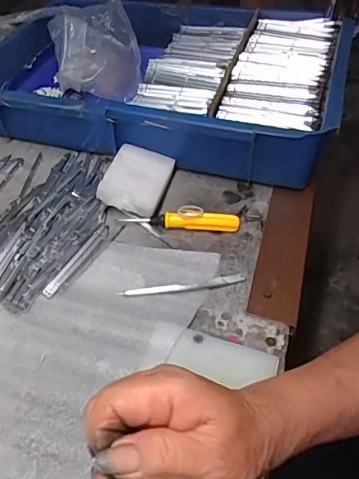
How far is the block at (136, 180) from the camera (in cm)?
49.1
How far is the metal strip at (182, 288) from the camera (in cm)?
40.3
